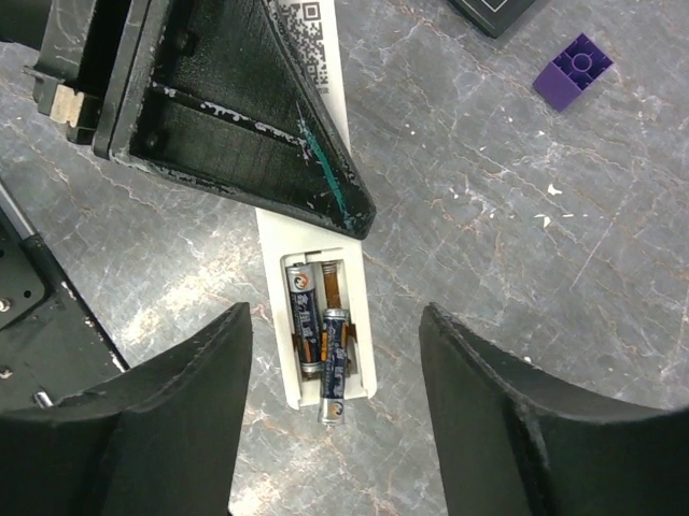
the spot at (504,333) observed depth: 0.36 m
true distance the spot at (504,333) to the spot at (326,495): 0.18 m
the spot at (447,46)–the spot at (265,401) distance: 0.32 m
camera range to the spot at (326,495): 0.35 m
